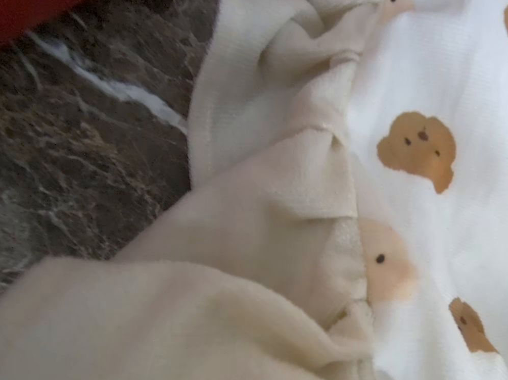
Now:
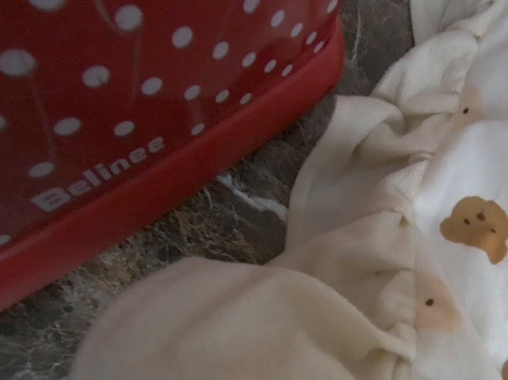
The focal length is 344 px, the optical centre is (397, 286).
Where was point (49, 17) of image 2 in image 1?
out of view
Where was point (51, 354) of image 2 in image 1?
out of view
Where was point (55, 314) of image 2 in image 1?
out of view
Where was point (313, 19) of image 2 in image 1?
out of view
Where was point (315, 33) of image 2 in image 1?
out of view
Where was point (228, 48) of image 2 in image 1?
out of view
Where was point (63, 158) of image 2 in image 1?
out of view
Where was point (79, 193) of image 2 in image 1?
out of view
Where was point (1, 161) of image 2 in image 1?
out of view
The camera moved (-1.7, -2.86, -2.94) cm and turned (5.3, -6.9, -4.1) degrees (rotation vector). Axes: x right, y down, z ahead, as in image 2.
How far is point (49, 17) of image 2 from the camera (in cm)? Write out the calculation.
Match in image 1: out of view, so can't triangulate
Estimated depth ≈ 6.8 cm
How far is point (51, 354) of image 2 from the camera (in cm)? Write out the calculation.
Match in image 1: out of view, so can't triangulate
Estimated depth ≈ 15.4 cm
